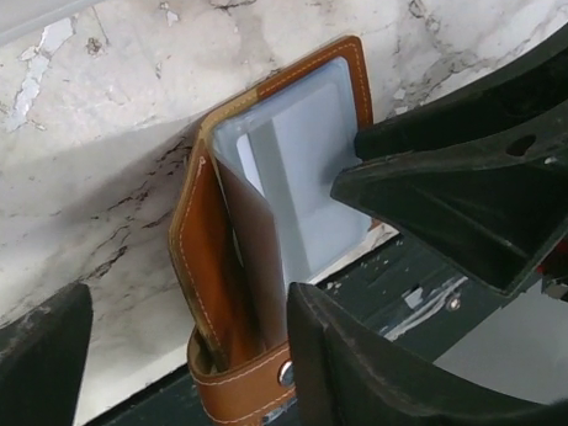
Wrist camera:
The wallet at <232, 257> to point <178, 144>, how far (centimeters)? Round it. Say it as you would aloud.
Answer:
five centimetres
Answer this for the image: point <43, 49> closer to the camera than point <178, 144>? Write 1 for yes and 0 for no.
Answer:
1
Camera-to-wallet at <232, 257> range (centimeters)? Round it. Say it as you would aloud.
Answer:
nineteen centimetres
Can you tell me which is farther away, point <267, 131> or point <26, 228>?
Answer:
point <267, 131>
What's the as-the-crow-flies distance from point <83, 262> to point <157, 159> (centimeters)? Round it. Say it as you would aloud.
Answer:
five centimetres
